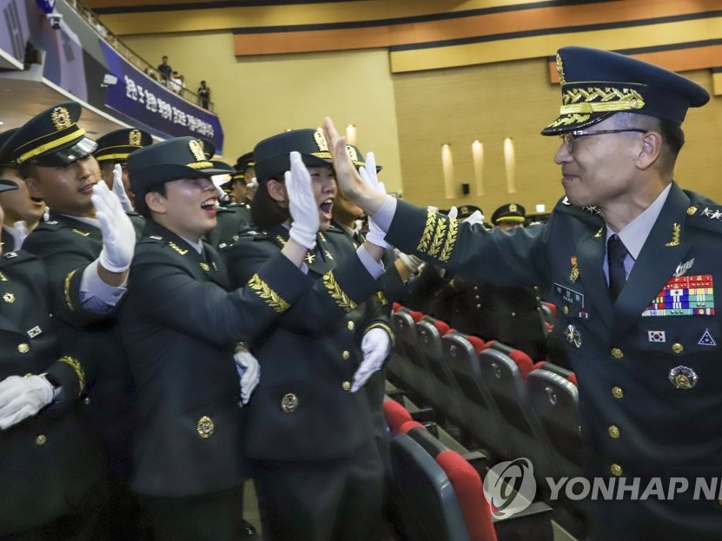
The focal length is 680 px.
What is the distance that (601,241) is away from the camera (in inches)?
58.9

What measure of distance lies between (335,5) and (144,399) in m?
16.2

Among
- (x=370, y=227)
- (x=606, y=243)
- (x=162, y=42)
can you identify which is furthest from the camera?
(x=162, y=42)

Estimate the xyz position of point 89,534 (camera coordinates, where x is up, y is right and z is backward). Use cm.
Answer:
(-79, -82, -206)

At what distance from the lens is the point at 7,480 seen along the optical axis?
5.81ft

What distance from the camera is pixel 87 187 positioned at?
7.87 ft

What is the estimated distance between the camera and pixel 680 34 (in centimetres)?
1733

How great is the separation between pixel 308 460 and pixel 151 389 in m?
0.48

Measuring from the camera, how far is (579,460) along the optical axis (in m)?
2.30

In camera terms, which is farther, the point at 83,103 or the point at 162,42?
the point at 162,42

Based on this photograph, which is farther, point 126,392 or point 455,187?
point 455,187

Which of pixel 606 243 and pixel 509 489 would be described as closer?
pixel 606 243

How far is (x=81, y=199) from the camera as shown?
238 centimetres

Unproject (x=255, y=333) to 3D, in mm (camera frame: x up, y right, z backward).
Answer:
(-160, -271, -1744)

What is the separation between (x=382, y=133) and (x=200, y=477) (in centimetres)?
1544

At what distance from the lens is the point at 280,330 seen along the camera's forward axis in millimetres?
2051

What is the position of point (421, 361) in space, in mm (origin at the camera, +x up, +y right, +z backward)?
(-577, 384, -4316)

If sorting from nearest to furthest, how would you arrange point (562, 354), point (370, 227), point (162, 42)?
point (370, 227), point (562, 354), point (162, 42)

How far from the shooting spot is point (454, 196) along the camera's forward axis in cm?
1721

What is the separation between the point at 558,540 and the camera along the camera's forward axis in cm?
215

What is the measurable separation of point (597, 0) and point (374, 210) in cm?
1798

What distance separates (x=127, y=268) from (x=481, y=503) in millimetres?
1067

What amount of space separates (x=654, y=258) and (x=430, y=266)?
147 centimetres
